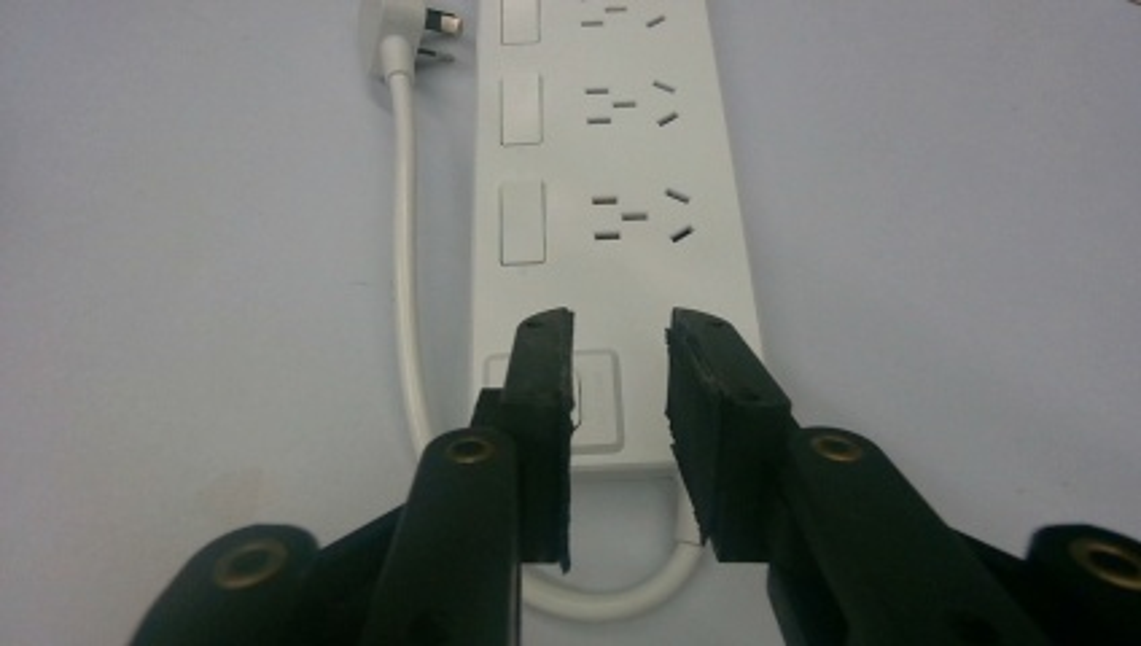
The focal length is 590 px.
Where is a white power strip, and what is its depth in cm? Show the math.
Position in the image: (606, 211)
Edge pixels: (474, 236), (741, 236)
Size in pixels = 741 − 474 = 267 px
Actual size ≈ 8.3 cm
Distance from the camera = focal length × actual size ÷ size in pixels = 590 × 8.3 ÷ 267 = 18.3 cm
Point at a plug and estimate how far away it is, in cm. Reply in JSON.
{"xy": [383, 41], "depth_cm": 21.6}
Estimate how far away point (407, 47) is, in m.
0.215
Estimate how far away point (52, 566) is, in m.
0.176
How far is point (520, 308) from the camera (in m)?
0.174
